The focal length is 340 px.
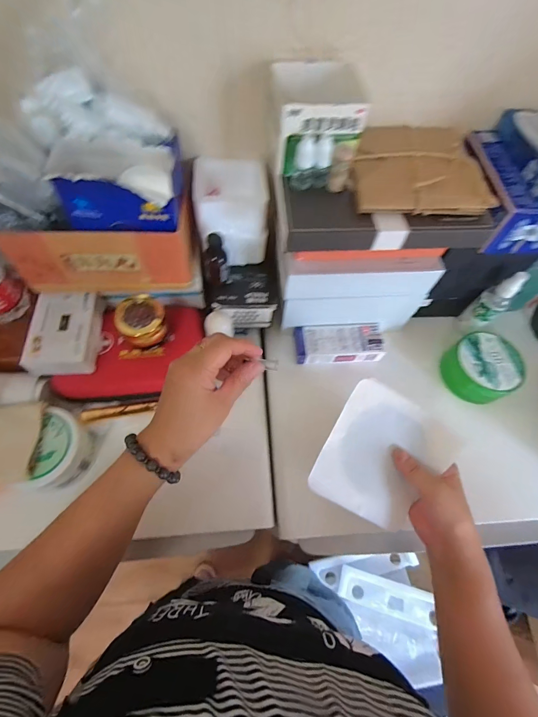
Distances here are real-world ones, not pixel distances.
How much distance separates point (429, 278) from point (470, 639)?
403 millimetres

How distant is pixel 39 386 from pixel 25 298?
126 millimetres

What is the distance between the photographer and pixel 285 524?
0.434 m

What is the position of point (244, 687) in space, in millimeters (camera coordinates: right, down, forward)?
(-17, 225, 229)

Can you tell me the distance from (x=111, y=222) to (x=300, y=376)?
319 mm

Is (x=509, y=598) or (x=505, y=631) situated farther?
(x=509, y=598)

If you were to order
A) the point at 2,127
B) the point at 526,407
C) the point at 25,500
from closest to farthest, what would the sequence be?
the point at 2,127, the point at 25,500, the point at 526,407

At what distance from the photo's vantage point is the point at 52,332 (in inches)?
16.90

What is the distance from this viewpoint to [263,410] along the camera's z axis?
0.502m

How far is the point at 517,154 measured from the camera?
0.389m

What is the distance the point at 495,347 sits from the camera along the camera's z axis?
489 mm

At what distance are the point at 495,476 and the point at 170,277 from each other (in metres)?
0.633

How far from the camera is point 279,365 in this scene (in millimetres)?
529

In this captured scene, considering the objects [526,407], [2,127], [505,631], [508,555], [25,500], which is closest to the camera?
[2,127]

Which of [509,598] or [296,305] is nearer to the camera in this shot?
[296,305]

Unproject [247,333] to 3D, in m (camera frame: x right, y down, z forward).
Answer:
(-0.034, -0.040, 0.535)

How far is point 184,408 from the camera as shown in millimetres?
296

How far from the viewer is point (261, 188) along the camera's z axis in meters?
0.451

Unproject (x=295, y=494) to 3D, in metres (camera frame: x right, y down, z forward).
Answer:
(0.036, 0.182, 0.449)

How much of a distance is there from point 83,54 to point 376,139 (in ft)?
1.013

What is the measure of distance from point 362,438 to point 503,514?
1.271 feet

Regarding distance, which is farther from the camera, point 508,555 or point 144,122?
point 508,555

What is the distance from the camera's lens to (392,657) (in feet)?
2.941
